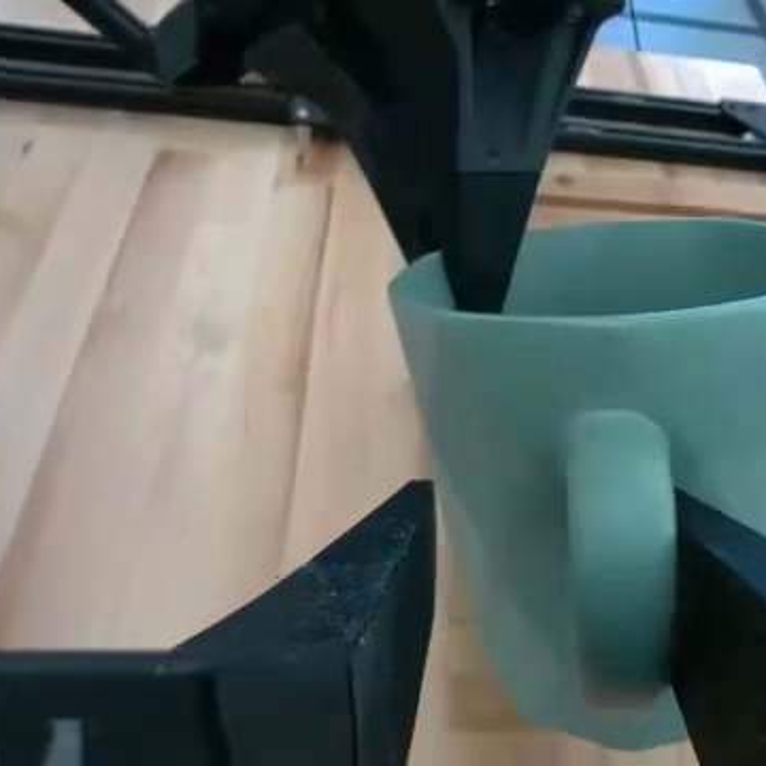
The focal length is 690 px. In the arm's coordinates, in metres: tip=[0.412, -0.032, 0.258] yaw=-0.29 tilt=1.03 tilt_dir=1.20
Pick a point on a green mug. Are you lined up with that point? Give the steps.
Green mug: pixel (637, 386)
Spot straight below the gripper: (544, 504)
Gap right in the image ≈ 0.008 m
Gap up in the image ≈ 0.007 m
Image right, in the arm's axes = (cos(yaw), sin(yaw)) = (cos(-0.29), sin(-0.29)) = (0.958, -0.286)
Image up, in the arm's axes = (-sin(yaw), cos(yaw)) = (0.286, 0.958)
Move = gap right × image right + gap up × image up = 0.008 × (0.958, -0.286) + 0.007 × (0.286, 0.958) = (0.010, 0.004) m
New position = tip + move = (0.412, -0.032) + (0.010, 0.004) = (0.422, -0.028) m
Length of the move = √(0.010² + 0.004²) = 0.011 m
Lined up (within 0.02 m)? 0.011 < 0.02, so yes
